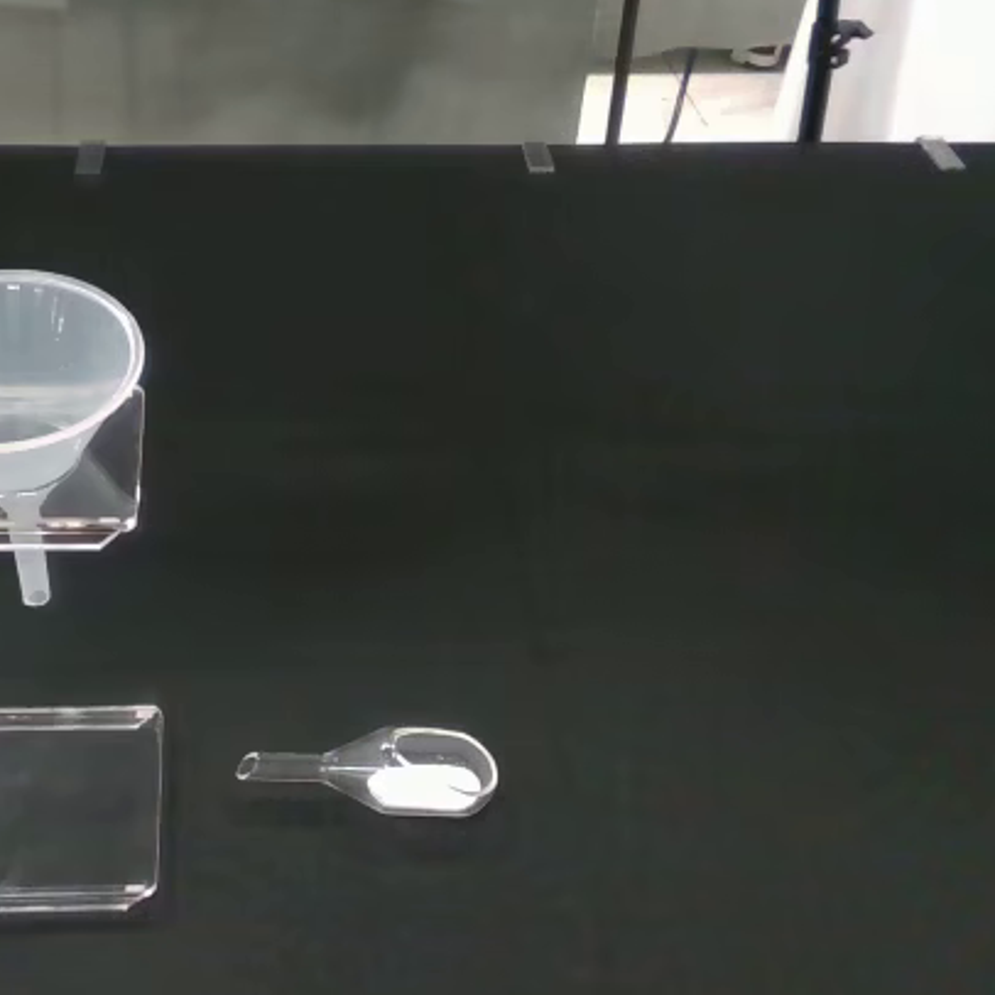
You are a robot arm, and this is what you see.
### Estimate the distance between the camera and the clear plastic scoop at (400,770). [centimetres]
~61.6 cm

